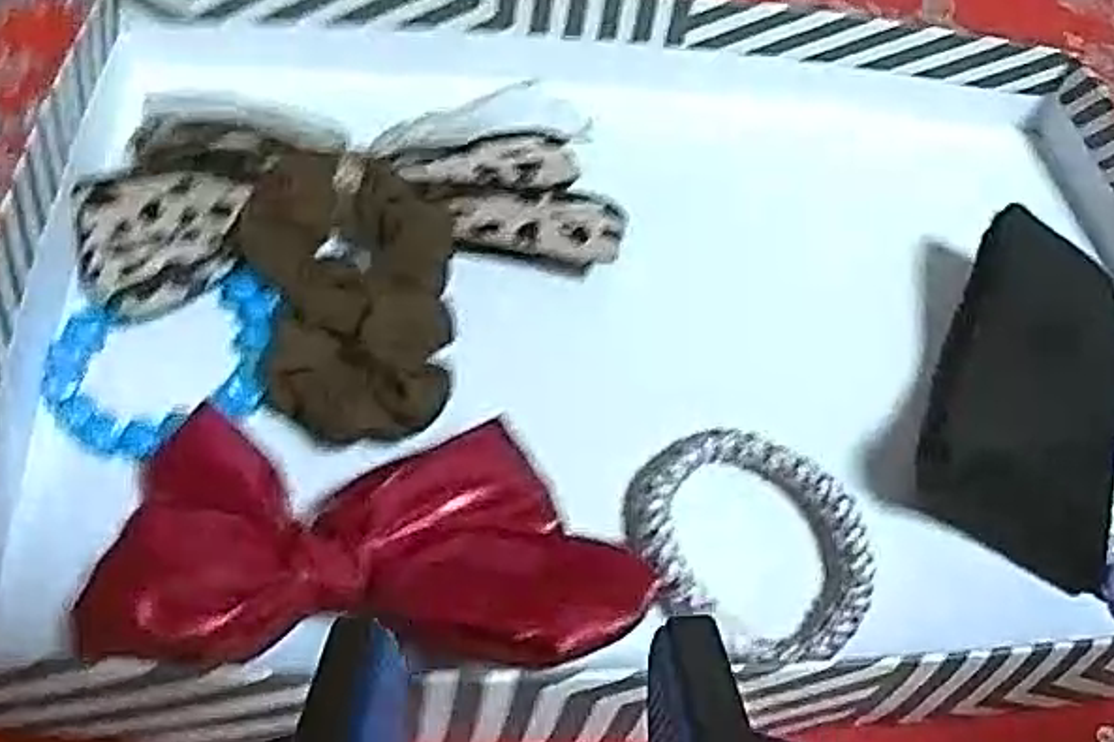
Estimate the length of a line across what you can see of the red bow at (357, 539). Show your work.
Physical span ~ 10.3 cm
Edge pixels: (122, 531), (629, 549)
Span in the image = sqrt((629 - 122)**2 + (549 - 531)**2) = 507 px
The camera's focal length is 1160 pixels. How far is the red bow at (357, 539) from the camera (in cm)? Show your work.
Depth = focal length * physical span / span in the image = 1160 * 10.3 / 507 = 23.6 cm
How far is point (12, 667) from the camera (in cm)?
18.0
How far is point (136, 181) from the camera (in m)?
0.286
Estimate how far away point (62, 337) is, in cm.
26.3
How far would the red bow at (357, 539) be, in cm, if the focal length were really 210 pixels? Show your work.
Depth = focal length * physical span / span in the image = 210 * 10.3 / 507 = 4.3 cm
